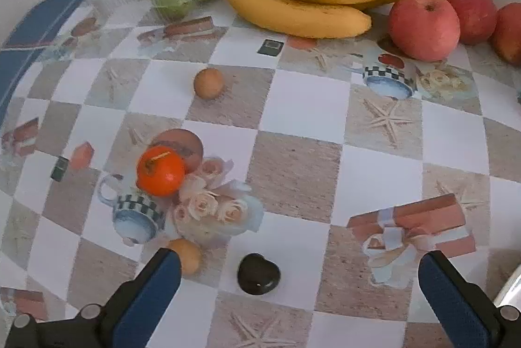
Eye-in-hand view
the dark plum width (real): 3 cm
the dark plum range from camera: 17 cm
